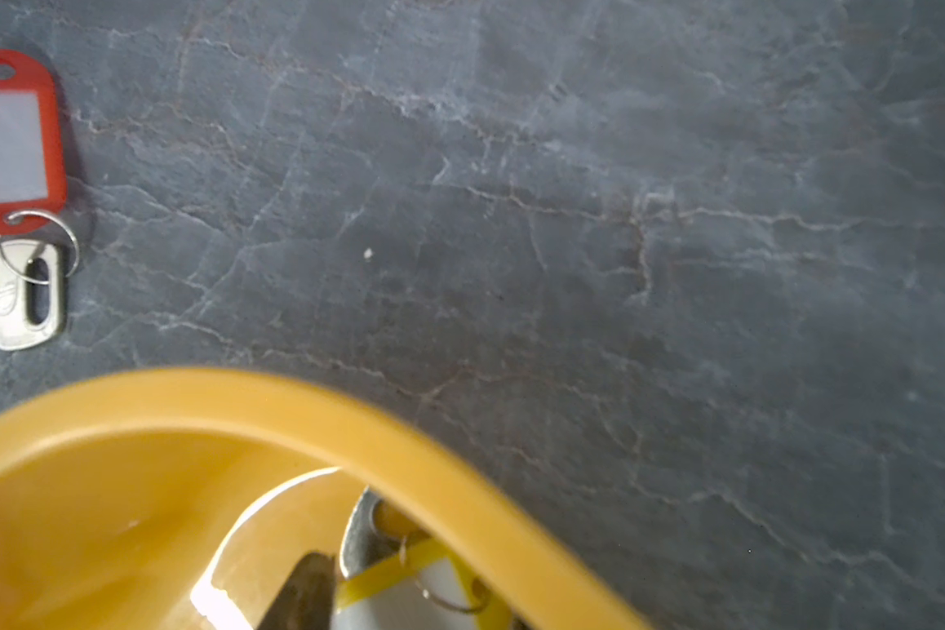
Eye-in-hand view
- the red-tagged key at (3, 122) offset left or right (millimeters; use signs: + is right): -104
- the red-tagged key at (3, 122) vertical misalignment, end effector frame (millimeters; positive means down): -55
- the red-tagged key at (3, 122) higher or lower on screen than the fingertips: higher
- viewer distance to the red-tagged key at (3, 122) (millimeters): 133
